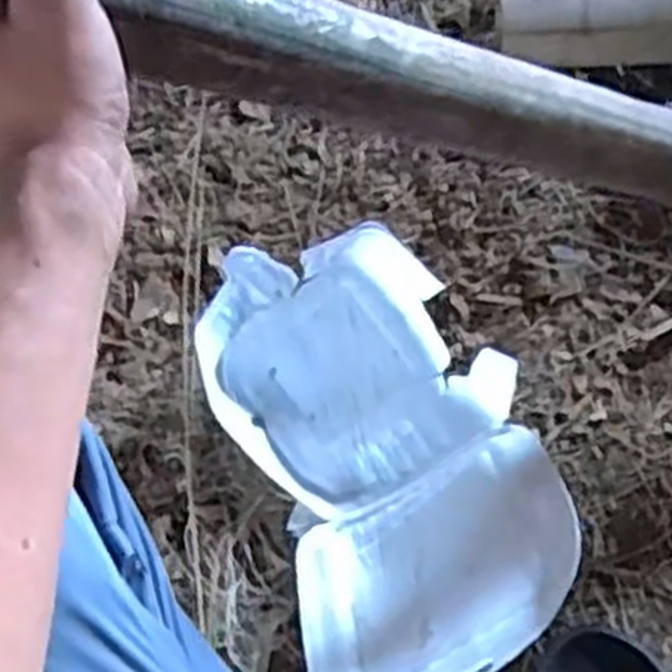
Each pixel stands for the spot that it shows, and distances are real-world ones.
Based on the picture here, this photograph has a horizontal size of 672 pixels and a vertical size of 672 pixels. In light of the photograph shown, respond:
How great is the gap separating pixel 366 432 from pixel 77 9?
1.560ft

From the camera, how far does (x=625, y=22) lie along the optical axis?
980 millimetres

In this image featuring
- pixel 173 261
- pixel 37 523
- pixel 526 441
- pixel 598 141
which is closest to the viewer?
pixel 37 523

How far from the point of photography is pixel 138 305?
93.0 centimetres

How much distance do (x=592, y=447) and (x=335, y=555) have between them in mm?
214

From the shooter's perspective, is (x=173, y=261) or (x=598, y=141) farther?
(x=173, y=261)

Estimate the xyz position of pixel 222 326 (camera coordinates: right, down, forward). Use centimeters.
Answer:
(-8.9, -0.8, 86.5)

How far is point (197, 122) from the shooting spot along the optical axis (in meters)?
1.00

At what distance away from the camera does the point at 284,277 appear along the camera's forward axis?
2.837ft

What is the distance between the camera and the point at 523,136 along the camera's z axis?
572 millimetres

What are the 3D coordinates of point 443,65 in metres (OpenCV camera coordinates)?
(0.054, -0.135, 0.536)

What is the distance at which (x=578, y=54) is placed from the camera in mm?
996

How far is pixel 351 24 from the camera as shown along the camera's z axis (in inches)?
20.14

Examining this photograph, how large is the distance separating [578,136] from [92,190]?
0.29m

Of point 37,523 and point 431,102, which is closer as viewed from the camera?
point 37,523

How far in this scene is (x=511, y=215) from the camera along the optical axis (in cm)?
92.8

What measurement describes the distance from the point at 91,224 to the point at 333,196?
0.58 metres

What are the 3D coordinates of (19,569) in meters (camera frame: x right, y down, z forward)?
(-0.101, 0.075, 0.358)

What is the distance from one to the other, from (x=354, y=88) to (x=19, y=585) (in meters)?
0.28

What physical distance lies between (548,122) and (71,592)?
0.34m

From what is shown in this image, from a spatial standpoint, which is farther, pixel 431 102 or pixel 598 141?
pixel 598 141

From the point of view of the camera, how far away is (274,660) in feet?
2.55

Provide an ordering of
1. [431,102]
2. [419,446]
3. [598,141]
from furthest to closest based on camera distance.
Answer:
[419,446] > [598,141] > [431,102]
